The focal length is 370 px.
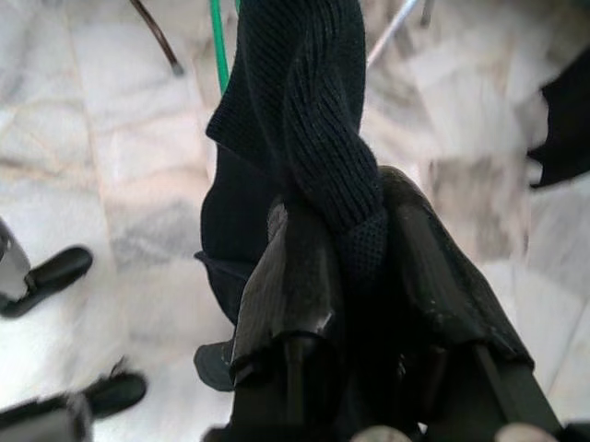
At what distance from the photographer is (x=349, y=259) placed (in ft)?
0.207

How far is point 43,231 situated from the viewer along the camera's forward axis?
0.825 meters

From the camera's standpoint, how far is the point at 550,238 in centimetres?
102.0

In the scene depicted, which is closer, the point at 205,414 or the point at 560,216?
the point at 205,414

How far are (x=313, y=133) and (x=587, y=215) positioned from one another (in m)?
1.309

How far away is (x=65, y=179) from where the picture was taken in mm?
872

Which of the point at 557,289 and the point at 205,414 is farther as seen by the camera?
the point at 557,289

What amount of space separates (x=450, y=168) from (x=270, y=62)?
107.3 centimetres

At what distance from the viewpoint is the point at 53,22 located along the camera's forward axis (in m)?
1.000

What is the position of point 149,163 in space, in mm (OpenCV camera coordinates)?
(-357, -134, 916)

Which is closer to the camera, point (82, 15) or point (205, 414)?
point (205, 414)

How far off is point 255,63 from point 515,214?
1138 millimetres

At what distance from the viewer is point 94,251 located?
0.828 meters

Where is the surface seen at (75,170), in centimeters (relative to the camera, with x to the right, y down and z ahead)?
(-52.1, -11.2, 88.2)

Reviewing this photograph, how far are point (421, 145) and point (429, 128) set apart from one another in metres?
0.068

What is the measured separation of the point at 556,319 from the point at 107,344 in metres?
1.064

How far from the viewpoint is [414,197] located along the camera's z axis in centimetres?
6.9

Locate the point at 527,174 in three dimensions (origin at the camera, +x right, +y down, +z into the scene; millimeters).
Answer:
(676, -127, 1081)

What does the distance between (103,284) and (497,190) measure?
103.3 centimetres

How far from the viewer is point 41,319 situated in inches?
30.07

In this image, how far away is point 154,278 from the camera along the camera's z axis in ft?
2.729
